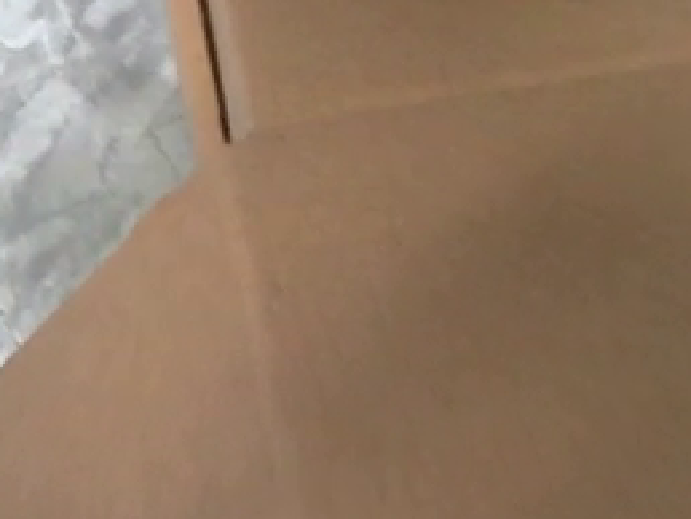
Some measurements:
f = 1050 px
Q1. Check whether the spot at pixel 378,252 lies at a greater depth than the spot at pixel 303,94.
A1. nope

Q2. Identify whichever of the spot at pixel 670,20 and the spot at pixel 46,298 lies farther from the camera.
A2. the spot at pixel 46,298

Q3. What distance is the spot at pixel 472,298 from the camera at in centimeters?
A3. 8.4 centimeters

Q4. The spot at pixel 151,49 to the spot at pixel 451,156, how far in centimeters?
A4. 15.0 centimeters

